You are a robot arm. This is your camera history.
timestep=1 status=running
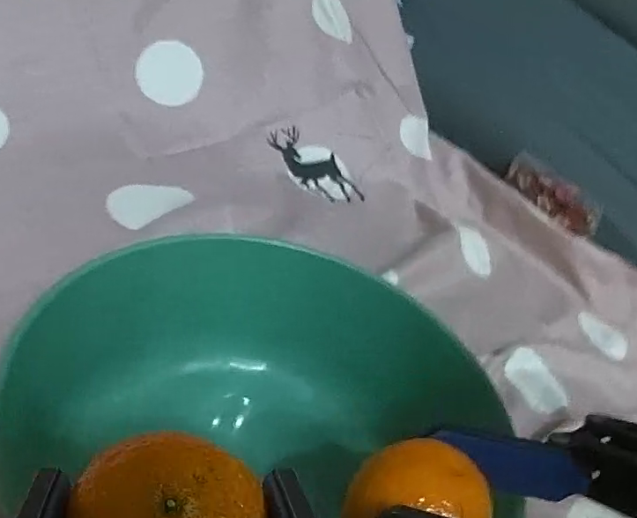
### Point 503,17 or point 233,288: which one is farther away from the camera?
point 503,17

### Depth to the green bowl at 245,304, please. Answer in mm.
around 281 millimetres

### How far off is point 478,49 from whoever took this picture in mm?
around 695 millimetres

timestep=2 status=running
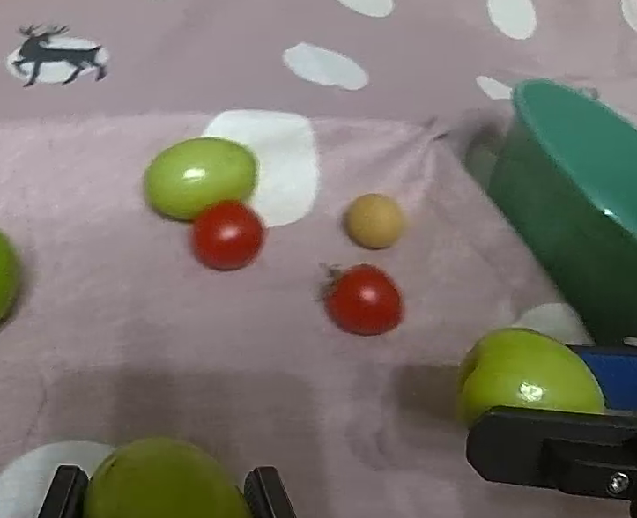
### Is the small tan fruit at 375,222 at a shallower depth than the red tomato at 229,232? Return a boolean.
false

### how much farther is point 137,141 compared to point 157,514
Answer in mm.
around 155 millimetres

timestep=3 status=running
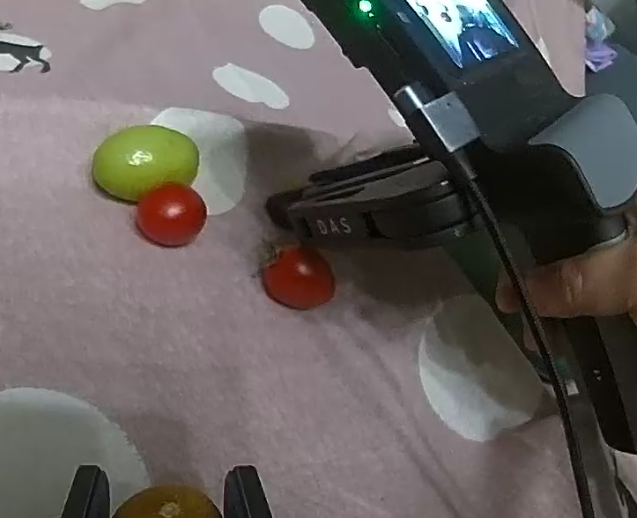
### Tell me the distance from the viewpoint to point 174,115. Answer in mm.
around 272 millimetres

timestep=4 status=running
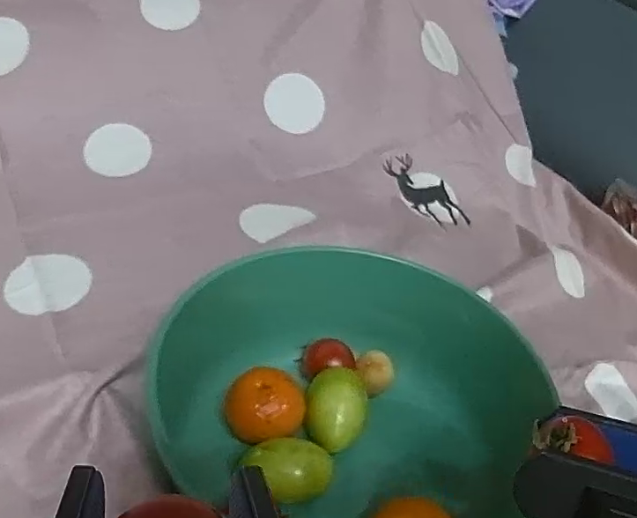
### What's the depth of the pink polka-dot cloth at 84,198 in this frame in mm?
around 458 millimetres

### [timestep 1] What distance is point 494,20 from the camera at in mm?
around 714 millimetres

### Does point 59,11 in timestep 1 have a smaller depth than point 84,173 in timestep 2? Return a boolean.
false

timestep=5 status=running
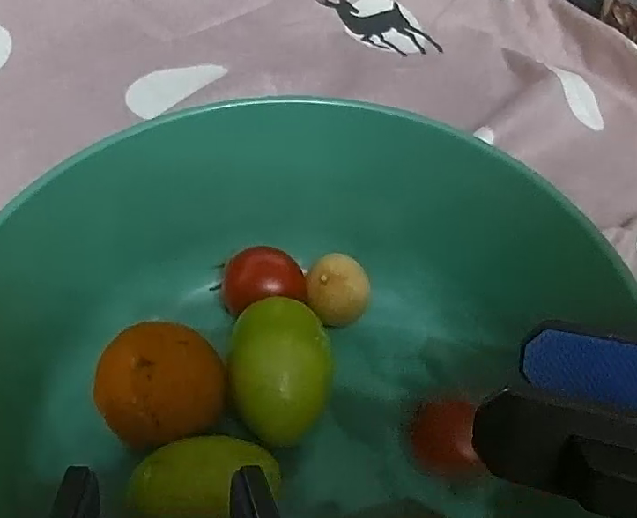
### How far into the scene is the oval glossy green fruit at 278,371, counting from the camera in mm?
around 166 millimetres

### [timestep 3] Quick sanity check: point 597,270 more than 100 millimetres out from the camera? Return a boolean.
true

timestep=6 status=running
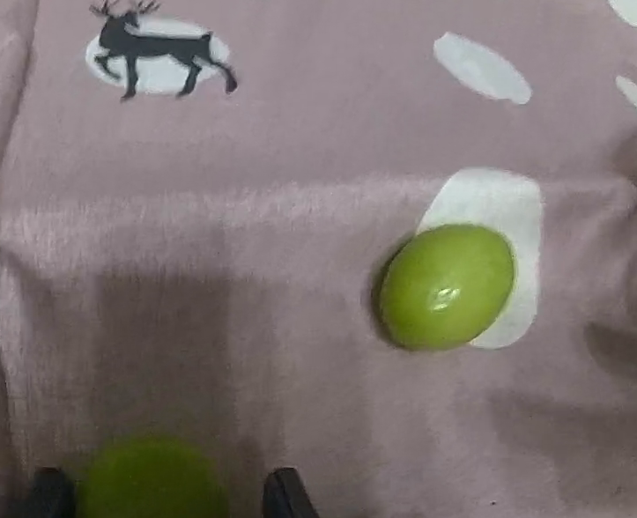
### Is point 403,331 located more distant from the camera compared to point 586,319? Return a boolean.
false

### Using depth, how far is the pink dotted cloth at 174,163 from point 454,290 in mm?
around 102 millimetres

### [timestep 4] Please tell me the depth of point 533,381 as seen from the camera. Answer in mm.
around 275 millimetres

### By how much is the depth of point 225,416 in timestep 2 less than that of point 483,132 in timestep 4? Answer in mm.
454 millimetres

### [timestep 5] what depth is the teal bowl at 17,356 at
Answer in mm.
around 149 millimetres

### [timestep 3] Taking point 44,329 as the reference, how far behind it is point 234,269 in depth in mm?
around 77 millimetres

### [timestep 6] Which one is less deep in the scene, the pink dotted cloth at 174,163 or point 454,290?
point 454,290

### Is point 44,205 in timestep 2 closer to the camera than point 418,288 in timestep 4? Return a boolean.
true

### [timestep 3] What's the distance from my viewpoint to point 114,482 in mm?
around 140 millimetres

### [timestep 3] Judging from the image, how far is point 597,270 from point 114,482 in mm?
around 165 millimetres

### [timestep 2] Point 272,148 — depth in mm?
around 273 millimetres

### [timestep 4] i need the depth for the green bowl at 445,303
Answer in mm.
around 324 millimetres

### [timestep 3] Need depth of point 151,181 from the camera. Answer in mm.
around 236 millimetres

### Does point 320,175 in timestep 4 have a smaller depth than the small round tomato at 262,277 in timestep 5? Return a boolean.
false

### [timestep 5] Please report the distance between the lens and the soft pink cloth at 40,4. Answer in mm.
around 369 millimetres

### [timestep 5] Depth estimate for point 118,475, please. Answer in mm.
around 160 millimetres

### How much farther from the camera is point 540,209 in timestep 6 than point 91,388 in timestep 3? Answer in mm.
45 millimetres

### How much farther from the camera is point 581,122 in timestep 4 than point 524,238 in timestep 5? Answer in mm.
484 millimetres

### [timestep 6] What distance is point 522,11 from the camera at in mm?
around 423 millimetres

